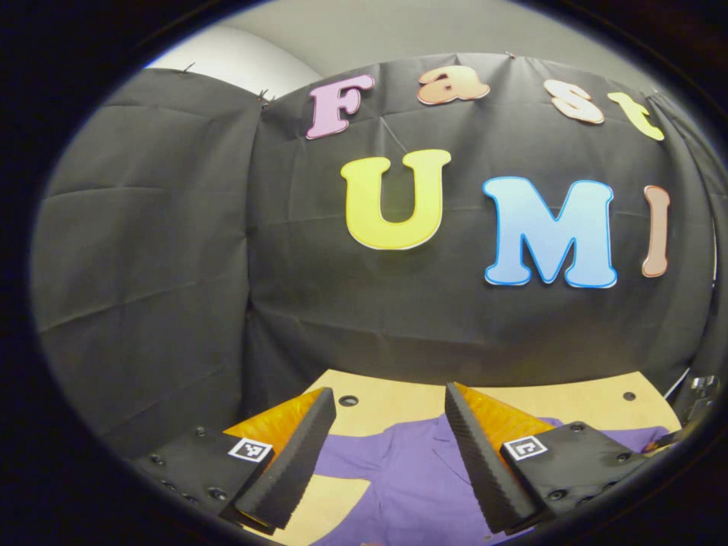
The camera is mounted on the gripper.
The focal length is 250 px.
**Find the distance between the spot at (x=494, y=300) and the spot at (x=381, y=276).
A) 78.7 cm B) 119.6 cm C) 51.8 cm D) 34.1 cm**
D) 34.1 cm

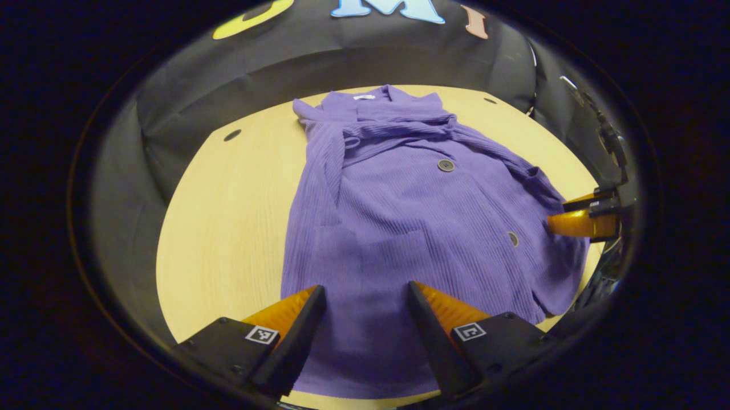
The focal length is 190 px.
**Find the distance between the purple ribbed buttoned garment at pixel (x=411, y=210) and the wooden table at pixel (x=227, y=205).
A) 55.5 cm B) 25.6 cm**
B) 25.6 cm

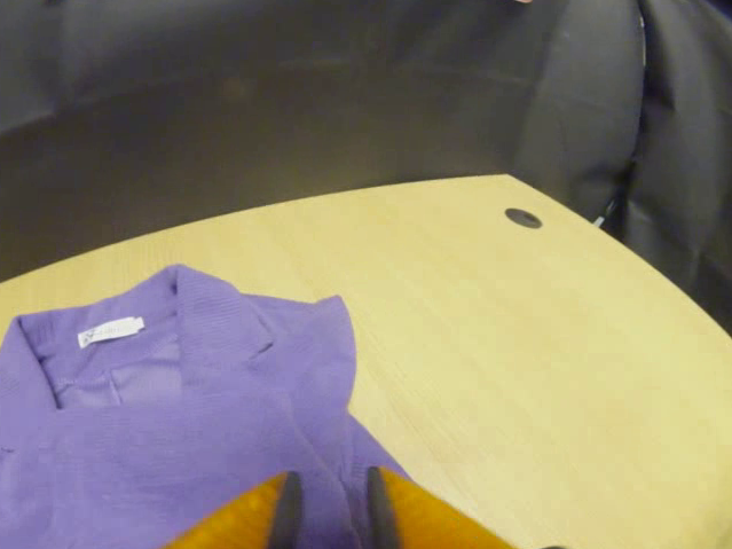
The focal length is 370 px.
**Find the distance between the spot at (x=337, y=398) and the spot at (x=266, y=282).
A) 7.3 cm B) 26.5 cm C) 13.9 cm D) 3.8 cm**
C) 13.9 cm

